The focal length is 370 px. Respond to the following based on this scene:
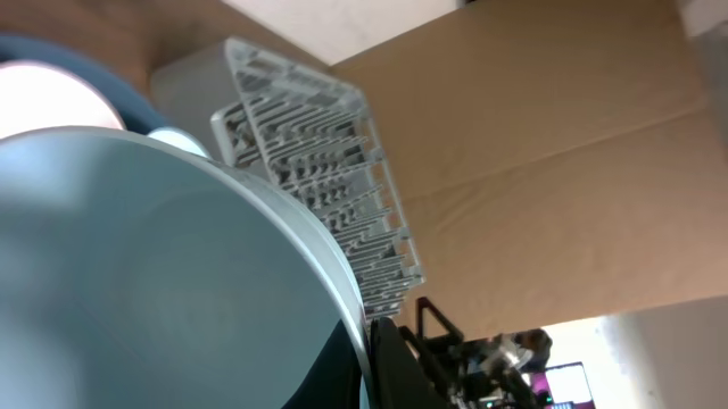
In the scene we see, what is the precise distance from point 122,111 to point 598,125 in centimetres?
91.4

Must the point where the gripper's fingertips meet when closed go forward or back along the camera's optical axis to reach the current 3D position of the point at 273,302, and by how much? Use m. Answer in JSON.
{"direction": "forward", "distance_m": 0.031}

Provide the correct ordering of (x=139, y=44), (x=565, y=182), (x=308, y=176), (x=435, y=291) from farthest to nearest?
(x=435, y=291)
(x=565, y=182)
(x=308, y=176)
(x=139, y=44)

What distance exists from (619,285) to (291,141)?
2.707ft

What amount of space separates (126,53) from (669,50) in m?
1.00

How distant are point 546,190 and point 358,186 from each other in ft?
1.54

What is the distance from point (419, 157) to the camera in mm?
968

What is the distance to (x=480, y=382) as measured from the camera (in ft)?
1.32

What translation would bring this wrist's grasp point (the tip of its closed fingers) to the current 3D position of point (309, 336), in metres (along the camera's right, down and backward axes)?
(-0.018, 0.011, -0.029)

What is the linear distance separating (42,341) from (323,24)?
2.532 feet

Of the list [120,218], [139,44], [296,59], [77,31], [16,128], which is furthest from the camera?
[296,59]

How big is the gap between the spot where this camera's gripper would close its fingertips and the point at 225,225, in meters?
0.06

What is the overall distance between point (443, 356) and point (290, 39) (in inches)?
26.58

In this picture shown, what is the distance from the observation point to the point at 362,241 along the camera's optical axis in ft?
2.47

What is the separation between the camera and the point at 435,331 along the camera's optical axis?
50.6 centimetres

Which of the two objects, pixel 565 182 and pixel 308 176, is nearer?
pixel 308 176

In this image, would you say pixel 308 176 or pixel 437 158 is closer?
pixel 308 176

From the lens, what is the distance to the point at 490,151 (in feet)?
3.00

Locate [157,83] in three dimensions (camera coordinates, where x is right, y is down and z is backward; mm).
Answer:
(-223, -130, -391)

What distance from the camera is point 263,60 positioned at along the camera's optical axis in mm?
439

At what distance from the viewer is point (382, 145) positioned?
38.91 inches

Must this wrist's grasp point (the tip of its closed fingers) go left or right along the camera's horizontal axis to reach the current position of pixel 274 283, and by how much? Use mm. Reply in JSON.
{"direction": "left", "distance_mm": 30}

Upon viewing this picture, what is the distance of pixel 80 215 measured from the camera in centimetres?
11.1

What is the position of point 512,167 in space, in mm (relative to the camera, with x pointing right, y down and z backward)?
(357, -93, -906)

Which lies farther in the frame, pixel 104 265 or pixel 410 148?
pixel 410 148

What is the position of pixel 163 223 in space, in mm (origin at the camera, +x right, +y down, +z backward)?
(-67, 6, -121)

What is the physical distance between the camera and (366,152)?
0.81 metres
